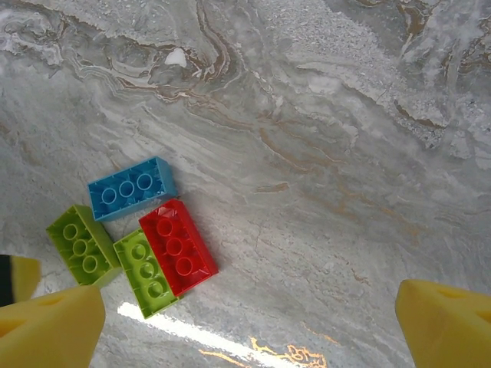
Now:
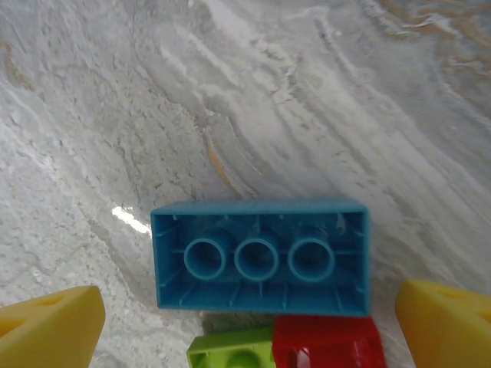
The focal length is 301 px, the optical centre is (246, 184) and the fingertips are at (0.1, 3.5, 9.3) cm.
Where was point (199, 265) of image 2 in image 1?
[107, 199]
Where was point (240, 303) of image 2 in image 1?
[123, 207]
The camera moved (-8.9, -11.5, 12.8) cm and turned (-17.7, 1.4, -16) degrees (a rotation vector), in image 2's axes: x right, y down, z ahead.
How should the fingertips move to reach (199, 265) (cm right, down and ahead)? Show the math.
Same point in image 1: (107, 199)
Lens distortion: small
With the camera's turn undone = (107, 199) rotated by (17.7, -1.4, 16) degrees = (105, 61)
Shift in y = 61 − 265 = -204 px
Pixels from centre = 61 − 184 = -123 px
Depth = (focal length × move down − pixels from centre × move ahead) / shift = (301 × (-11.5) − (-123) × 12.8) / (-204) = (-3461.5 − (-1574.4)) / (-204) = -1887.1 / (-204) = 9.3 cm
Right of the camera = (x − centre x) × depth / focal length = (199 − 246) × 9.3 / 301 = -1.5 cm
Down from the camera = (y − centre y) × depth / focal length = (265 − 184) × 9.3 / 301 = 2.5 cm
Offset = (right, down, depth) − fingertips = (-1.5, 2.5, 9.3) − (0.1, 3.5, 9.3) = (-1.6, -1.0, 0.0) cm
Between the fingers? yes
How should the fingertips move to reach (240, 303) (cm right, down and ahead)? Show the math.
Same point in image 1: (123, 207)
Lens distortion: small
With the camera's turn undone = (123, 207) rotated by (17.7, -1.4, 16) degrees = (121, 75)
Shift in y = 75 − 303 = -228 px
Pixels from centre = 75 − 184 = -109 px
Depth = (focal length × move down − pixels from centre × move ahead) / shift = (301 × (-11.5) − (-109) × 12.8) / (-228) = (-3461.5 − (-1395.2)) / (-228) = -2066.3 / (-228) = 9.1 cm
Right of the camera = (x − centre x) × depth / focal length = (240 − 246) × 9.1 / 301 = -0.2 cm
Down from the camera = (y − centre y) × depth / focal length = (303 − 184) × 9.1 / 301 = 3.6 cm
Offset = (right, down, depth) − fingertips = (-0.2, 3.6, 9.1) − (0.1, 3.5, 9.3) = (-0.3, 0.1, -0.2) cm
Between the fingers? yes
